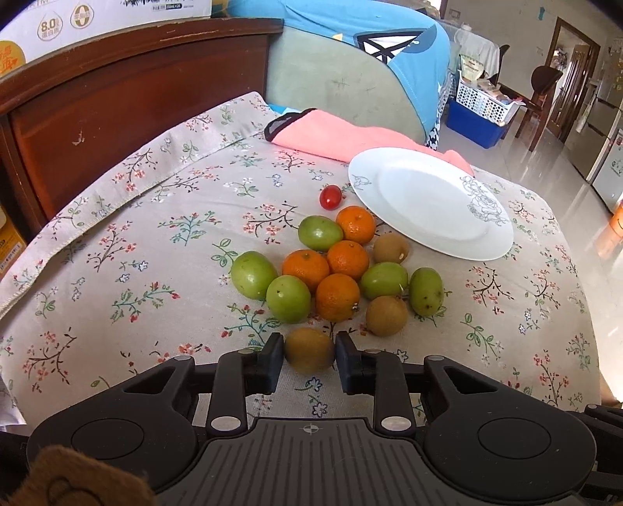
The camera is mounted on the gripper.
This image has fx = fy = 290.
<question>If you cut the photo in half but wanted to keep the white plate at (425, 197), which half would you throw away, left or right? Answer in JSON.</question>
<answer>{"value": "left"}</answer>
<question>If the camera had to face away from the white plate at (425, 197), which way would it rotate, left or right? Answer in JSON.</question>
<answer>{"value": "left"}</answer>
<question>In 'the cherry tomato at (331, 194) is ___ the camera than the orange at (338, 290)', which phrase, closer to or farther from, would make the sentence wrong? Answer in JSON.</question>
<answer>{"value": "closer to"}</answer>
